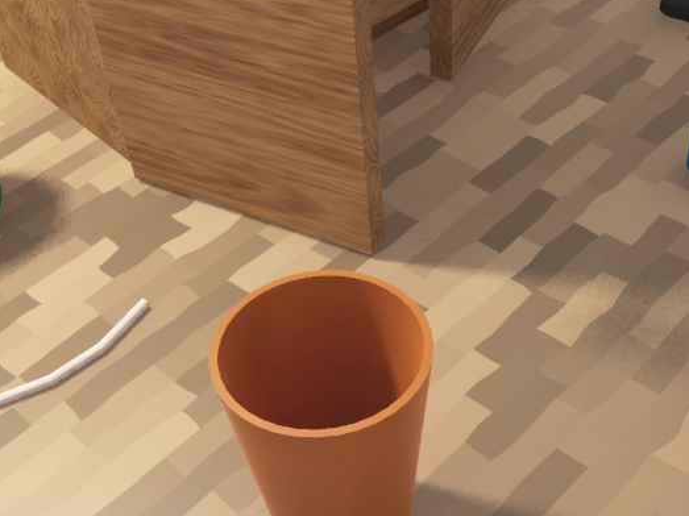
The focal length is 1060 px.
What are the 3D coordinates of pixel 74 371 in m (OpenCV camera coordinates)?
(-0.129, 0.054, 0.500)

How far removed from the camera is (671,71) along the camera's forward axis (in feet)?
2.104

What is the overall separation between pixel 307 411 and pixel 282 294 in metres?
0.061

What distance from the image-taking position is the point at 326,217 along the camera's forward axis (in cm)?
54.0

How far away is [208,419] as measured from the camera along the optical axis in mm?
473

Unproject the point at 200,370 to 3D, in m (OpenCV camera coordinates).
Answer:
(-0.067, 0.053, 0.495)

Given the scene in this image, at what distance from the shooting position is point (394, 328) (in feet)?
1.264

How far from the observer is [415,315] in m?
0.368

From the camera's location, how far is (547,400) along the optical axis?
46.7 centimetres

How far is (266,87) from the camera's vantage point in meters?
0.502

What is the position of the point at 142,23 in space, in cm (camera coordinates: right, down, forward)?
(-9.8, -11.4, 51.7)

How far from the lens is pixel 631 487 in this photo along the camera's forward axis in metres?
0.431

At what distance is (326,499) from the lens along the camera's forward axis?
0.363 metres
